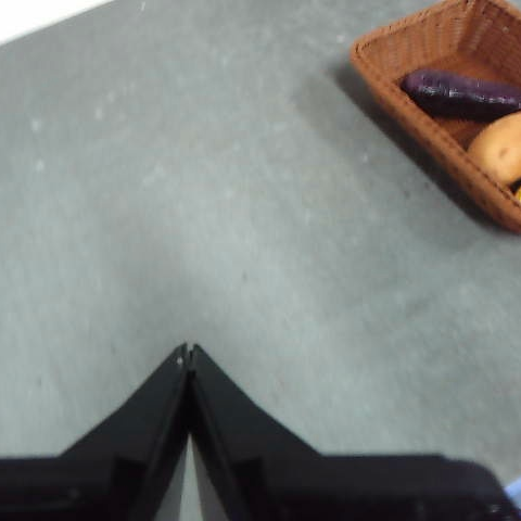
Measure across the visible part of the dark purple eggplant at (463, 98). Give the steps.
Real span ≈ 4.0 cm
Endpoints: (462, 117), (466, 77)
Span in the image = √((466 − 462)² + (117 − 77)²) = 40 px
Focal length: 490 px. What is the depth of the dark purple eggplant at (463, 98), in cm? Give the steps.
Depth = focal length × real span ÷ span in the image = 490 × 4.0 ÷ 40 = 49.0 cm
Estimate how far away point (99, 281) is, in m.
0.504
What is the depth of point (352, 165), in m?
0.535
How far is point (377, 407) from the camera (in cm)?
40.8
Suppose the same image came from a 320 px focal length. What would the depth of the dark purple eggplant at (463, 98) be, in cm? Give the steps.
Depth = focal length × real span ÷ span in the image = 320 × 4.0 ÷ 40 = 32.0 cm
